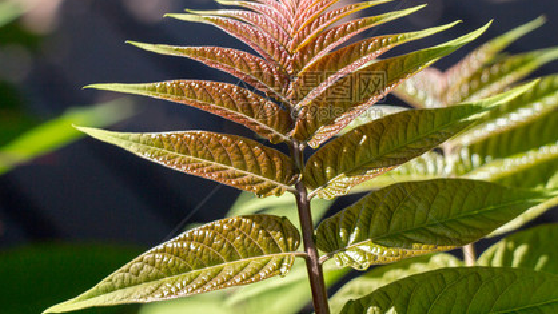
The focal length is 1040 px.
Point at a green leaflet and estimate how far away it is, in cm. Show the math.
Pixel: (199, 263)
Edge pixels: (44, 311), (298, 234)
Size in the image = √((298 − 44)² + (311 − 234)²) = 265 px
Real size ≈ 7.0 cm
Depth = focal length × real size ÷ size in the image = 1040 × 7.0 ÷ 265 = 27.5 cm
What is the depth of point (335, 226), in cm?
28.6
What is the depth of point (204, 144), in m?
0.276
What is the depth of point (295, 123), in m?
0.280
